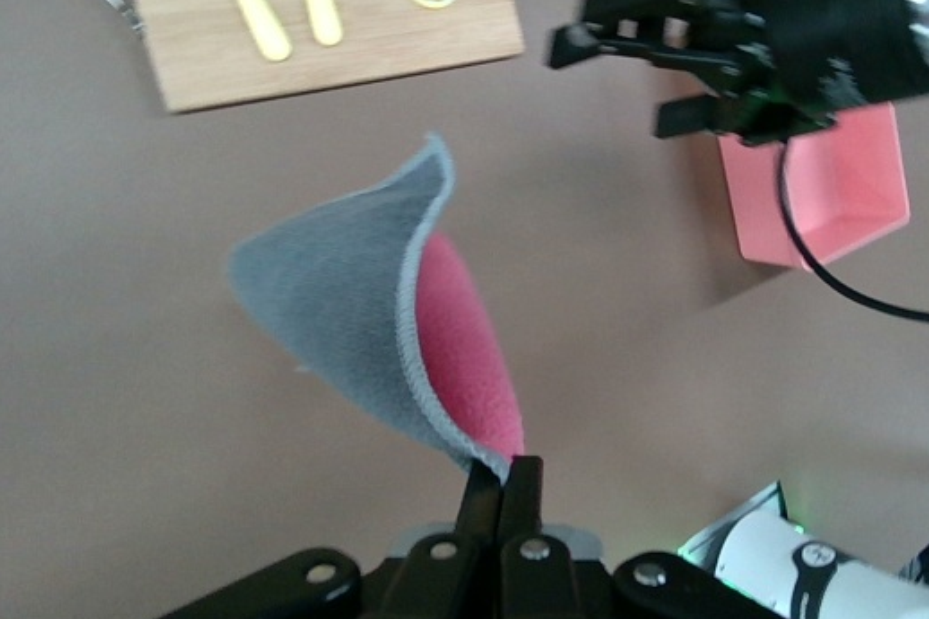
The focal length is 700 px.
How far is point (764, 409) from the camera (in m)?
0.94
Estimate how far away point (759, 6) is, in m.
0.35
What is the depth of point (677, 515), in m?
0.85
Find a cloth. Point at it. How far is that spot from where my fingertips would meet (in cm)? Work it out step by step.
Where the fingertips would meet: pixel (505, 496), depth ≈ 16.4 cm
Cloth: pixel (382, 316), depth ≈ 18.4 cm
Ahead = object depth − fingertip depth = 18.4 − 16.4 = 2.0 cm
Right of the fingertips ≈ -3.4 cm
Down from the fingertips ≈ -4.0 cm
Straight-line distance = √(ahead² + right² + down²) = √(2.0² + (-3.4)² + (-4.0)²) = 5.6 cm
